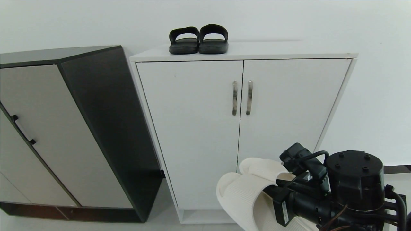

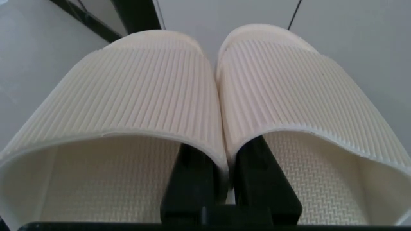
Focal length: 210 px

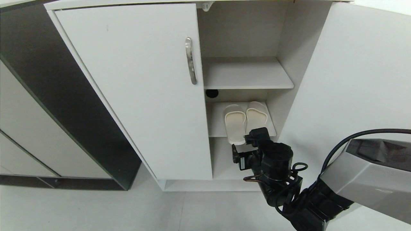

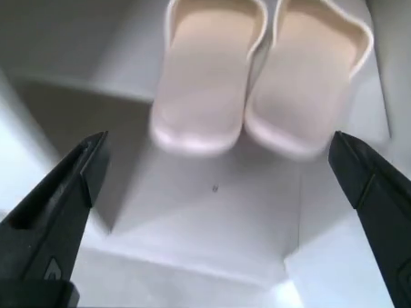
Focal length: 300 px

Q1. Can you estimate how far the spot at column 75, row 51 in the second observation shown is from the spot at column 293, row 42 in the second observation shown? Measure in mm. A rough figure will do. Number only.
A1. 1030

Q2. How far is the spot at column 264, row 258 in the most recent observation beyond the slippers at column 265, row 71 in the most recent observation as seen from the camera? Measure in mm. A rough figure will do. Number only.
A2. 173

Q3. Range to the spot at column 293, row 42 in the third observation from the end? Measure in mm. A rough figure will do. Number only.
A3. 170

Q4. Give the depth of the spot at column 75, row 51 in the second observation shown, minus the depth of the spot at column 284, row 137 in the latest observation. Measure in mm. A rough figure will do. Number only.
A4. 699

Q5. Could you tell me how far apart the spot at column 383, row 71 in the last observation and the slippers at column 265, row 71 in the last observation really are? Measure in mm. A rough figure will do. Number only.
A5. 126

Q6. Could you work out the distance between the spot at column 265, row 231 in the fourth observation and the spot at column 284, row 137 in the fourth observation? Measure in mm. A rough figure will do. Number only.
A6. 244

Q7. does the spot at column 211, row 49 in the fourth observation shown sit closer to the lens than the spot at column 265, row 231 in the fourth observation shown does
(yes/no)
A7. Yes

